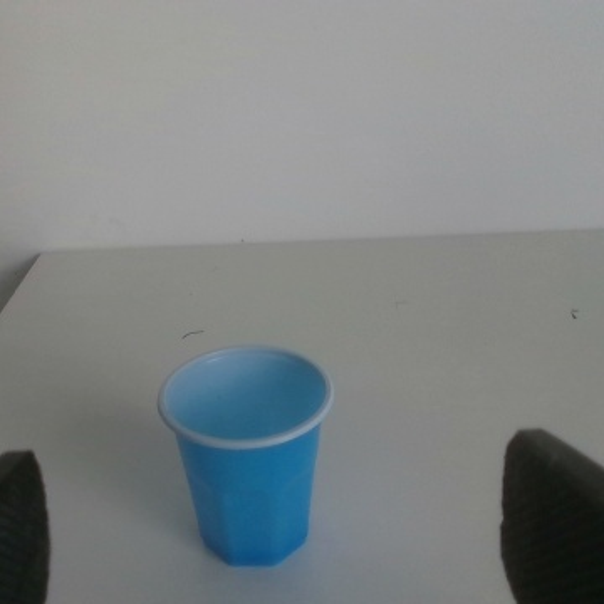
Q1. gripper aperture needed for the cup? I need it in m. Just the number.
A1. 0.057

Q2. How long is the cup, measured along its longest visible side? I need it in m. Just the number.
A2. 0.091

